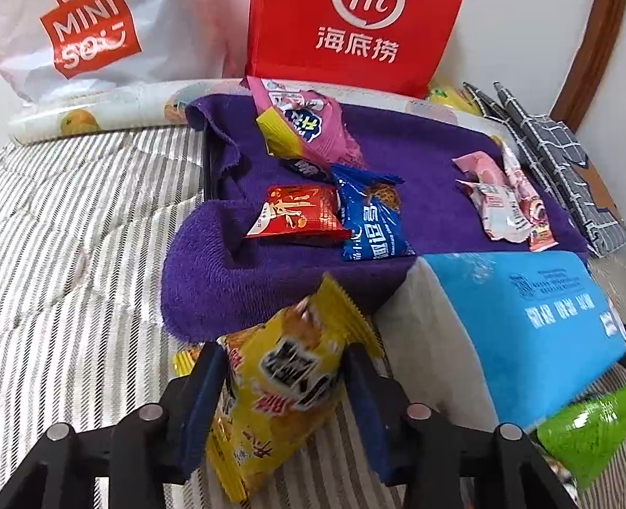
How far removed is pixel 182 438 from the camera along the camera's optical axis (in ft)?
0.212

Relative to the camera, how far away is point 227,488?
0.322 feet

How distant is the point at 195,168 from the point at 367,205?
0.136m

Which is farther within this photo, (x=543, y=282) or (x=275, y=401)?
(x=543, y=282)

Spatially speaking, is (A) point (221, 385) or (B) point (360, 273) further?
(B) point (360, 273)

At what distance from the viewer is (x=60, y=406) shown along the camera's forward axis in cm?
10.1

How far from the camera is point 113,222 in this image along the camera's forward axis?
18.2cm

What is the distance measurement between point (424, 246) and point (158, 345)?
0.179m

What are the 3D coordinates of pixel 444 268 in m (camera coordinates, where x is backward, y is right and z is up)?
(-0.130, 0.056, -0.006)

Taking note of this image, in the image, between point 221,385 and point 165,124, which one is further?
point 165,124

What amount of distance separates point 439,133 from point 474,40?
284mm

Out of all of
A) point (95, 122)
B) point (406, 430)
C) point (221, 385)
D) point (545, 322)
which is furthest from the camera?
point (95, 122)

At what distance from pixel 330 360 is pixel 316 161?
0.141 m

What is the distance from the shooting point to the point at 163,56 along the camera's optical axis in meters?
0.241

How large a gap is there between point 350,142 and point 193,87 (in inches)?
6.00

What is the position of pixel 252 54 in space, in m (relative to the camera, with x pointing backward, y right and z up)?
(-0.302, -0.061, 0.221)

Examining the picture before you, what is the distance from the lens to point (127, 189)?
20.5 centimetres

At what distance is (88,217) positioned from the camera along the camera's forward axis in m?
0.180

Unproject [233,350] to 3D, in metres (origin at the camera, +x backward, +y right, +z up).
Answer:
(-0.103, -0.027, -0.032)

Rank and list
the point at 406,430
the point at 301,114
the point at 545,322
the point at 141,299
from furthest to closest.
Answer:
1. the point at 301,114
2. the point at 141,299
3. the point at 545,322
4. the point at 406,430

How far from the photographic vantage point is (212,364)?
9.4 cm

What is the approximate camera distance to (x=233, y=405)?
100 millimetres

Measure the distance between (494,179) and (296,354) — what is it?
29.5 cm
